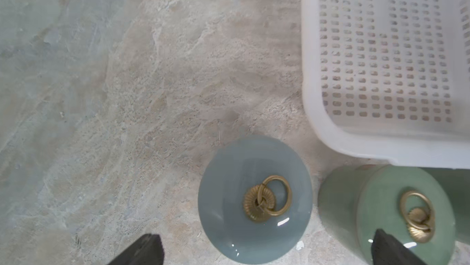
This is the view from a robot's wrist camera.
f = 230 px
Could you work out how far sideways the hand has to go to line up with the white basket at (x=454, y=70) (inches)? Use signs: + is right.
9.2

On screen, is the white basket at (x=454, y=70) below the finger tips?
no

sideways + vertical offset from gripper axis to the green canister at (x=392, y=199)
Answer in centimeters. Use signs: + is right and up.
(8.7, -3.8)

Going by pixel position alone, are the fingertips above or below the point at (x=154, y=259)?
above

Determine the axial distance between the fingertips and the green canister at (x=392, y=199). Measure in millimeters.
56

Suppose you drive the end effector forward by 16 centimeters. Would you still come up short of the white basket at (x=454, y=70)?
yes

